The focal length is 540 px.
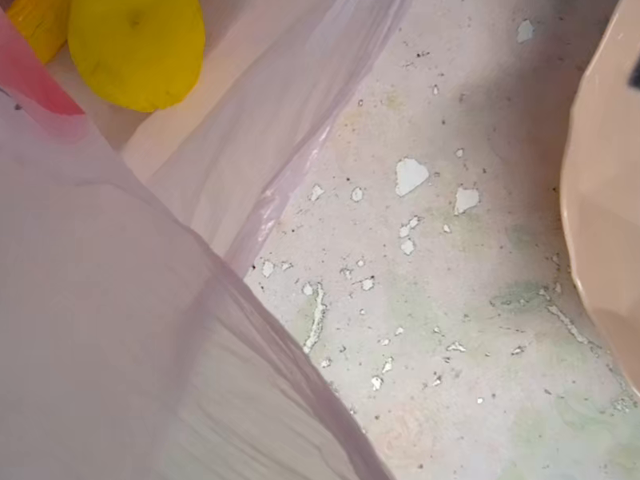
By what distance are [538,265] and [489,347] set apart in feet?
0.176

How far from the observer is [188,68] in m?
0.253

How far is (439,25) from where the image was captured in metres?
0.309

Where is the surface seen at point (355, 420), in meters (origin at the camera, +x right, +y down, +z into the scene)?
(0.018, 0.098, 0.315)

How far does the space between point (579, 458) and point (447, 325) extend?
11.4 centimetres

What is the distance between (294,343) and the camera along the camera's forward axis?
30.2 cm

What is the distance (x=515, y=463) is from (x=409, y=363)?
8.8cm

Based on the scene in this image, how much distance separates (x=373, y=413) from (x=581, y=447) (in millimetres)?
131

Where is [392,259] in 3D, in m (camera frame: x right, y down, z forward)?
(0.039, 0.011, 0.314)

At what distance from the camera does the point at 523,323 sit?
331mm

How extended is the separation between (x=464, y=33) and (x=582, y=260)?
0.131 m

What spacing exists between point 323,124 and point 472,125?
87 millimetres

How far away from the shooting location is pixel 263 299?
29.9 cm

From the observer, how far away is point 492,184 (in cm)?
32.2

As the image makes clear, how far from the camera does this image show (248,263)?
11.68 inches

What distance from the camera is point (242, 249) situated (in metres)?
0.296

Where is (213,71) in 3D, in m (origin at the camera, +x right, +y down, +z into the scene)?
(-0.060, -0.085, 0.288)

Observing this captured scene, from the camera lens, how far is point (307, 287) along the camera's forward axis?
0.305 m
